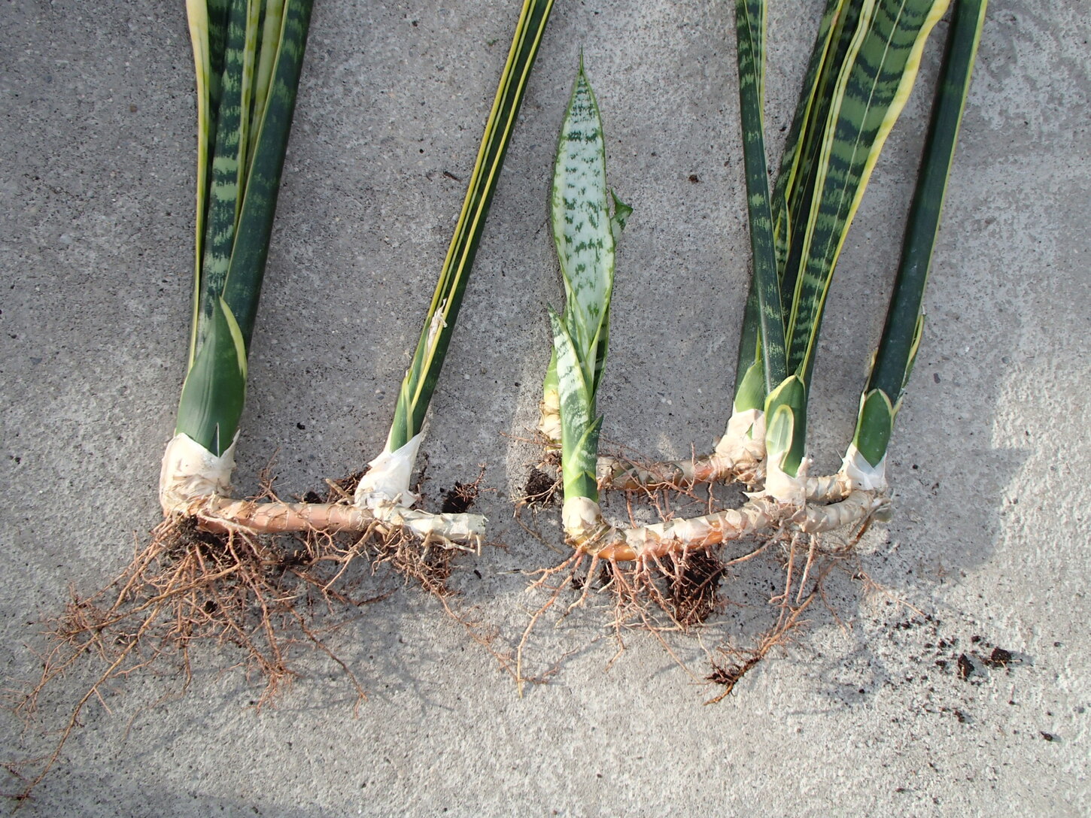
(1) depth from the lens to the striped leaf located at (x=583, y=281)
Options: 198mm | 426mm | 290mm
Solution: 426mm
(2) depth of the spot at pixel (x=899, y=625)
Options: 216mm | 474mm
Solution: 474mm
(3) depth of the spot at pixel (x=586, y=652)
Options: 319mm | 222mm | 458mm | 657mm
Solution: 458mm
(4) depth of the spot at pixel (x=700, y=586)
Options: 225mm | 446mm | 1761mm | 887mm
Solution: 446mm
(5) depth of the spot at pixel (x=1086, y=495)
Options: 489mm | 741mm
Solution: 489mm
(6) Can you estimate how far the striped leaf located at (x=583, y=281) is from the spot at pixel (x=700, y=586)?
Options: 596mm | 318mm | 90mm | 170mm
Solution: 170mm
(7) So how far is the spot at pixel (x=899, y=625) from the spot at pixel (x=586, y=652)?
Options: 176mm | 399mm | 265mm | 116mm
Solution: 176mm
